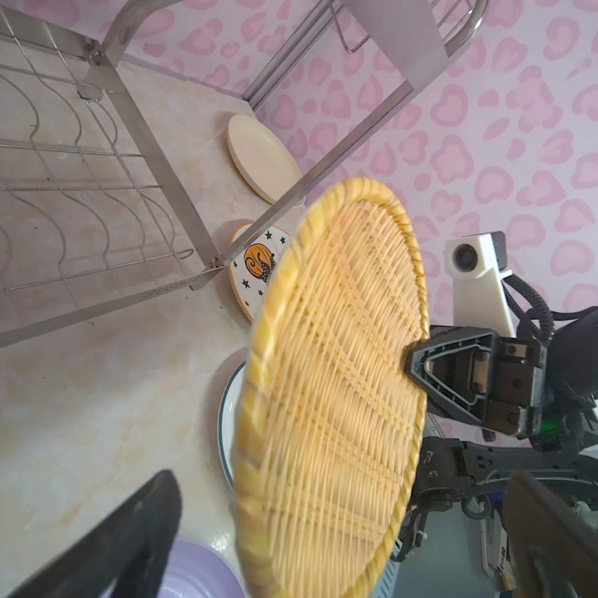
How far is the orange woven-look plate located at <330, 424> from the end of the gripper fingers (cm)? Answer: 4.9
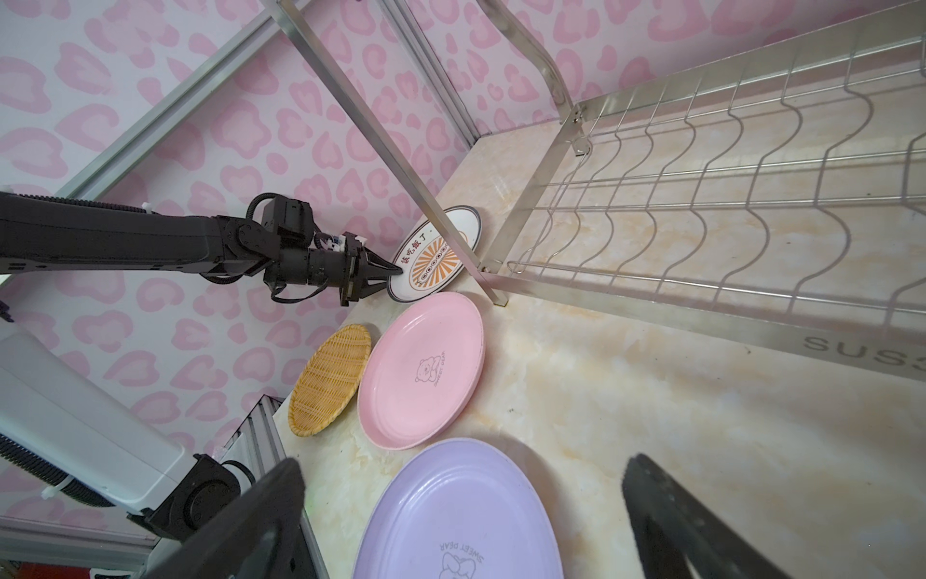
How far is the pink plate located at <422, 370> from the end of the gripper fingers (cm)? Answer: 34.7
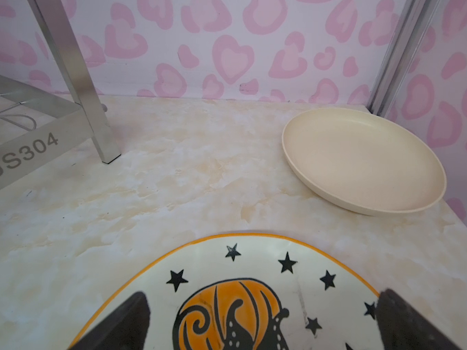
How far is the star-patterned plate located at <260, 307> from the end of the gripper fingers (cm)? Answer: 8.2
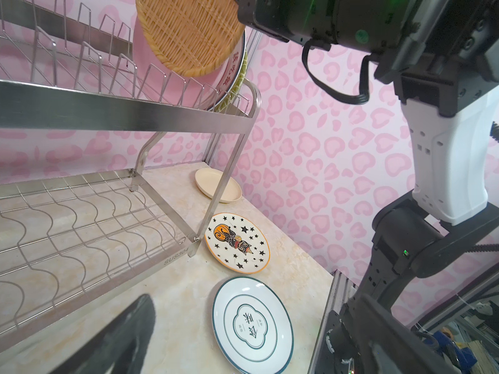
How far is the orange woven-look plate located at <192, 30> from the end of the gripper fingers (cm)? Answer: 32.6
